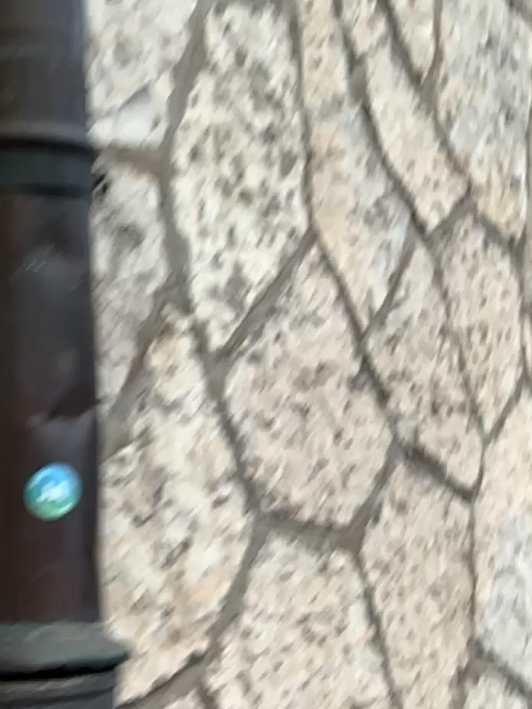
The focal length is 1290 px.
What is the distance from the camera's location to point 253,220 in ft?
5.29

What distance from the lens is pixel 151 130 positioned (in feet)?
4.76

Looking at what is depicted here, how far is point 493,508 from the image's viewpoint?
2234mm

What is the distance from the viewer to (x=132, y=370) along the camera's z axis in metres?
1.39

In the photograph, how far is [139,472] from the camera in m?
1.39

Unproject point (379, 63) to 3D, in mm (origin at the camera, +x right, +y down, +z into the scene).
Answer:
(171, -436, 1942)

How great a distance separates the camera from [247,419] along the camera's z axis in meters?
1.57

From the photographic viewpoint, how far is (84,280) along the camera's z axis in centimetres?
114

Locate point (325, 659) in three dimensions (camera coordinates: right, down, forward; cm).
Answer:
(8, 40, 171)

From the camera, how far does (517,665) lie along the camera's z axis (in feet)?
7.44

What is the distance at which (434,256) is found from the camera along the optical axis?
2069 mm
